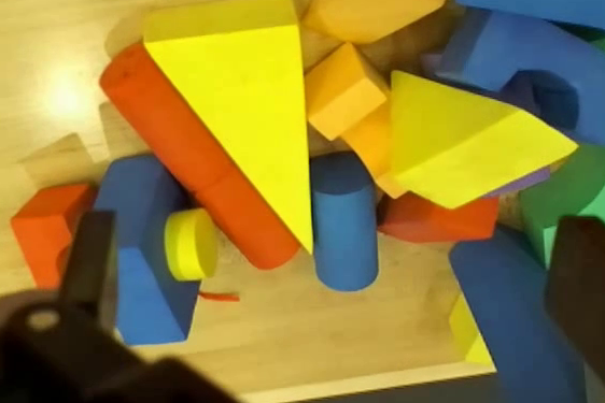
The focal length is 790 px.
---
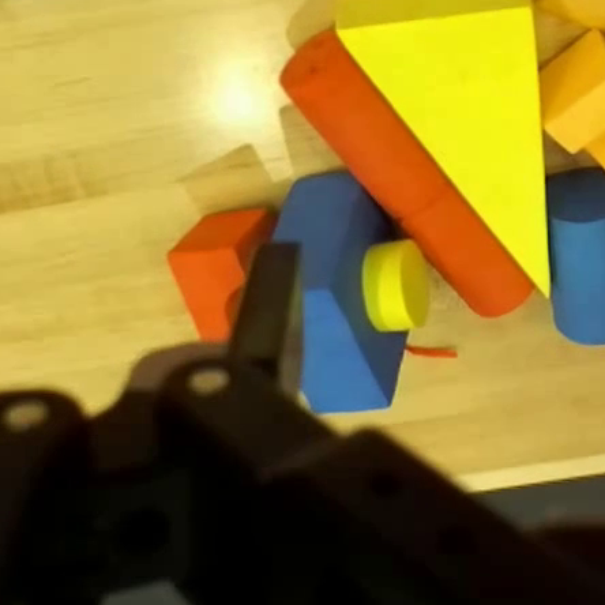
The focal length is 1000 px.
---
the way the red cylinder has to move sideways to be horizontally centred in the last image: left.
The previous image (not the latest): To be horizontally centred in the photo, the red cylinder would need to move right.
